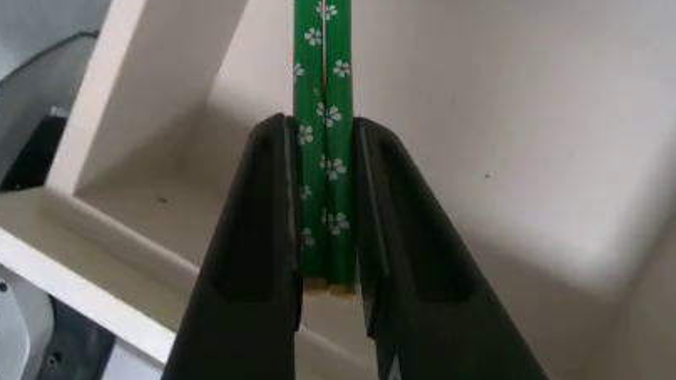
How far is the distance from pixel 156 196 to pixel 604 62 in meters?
0.308

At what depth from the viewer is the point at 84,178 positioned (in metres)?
0.304

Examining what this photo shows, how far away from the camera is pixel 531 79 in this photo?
38.1 centimetres

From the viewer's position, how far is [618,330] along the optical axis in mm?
389

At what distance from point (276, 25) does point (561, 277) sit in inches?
10.69

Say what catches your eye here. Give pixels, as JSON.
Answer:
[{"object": "chopsticks", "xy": [315, 51]}]

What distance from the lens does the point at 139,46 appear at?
0.931ft

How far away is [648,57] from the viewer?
1.198ft

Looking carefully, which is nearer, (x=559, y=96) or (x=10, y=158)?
(x=559, y=96)

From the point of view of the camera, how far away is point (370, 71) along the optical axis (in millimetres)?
398

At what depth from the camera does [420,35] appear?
0.386 m

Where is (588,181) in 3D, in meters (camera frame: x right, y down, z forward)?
(0.168, -0.007, 0.391)

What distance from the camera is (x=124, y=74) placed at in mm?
285

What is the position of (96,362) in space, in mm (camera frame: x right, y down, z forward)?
(-171, 122, 384)

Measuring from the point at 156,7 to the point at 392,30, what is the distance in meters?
0.173

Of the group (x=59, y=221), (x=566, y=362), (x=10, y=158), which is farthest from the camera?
(x=10, y=158)

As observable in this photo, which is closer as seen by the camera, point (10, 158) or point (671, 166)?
point (671, 166)

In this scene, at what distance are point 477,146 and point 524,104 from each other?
0.137 ft
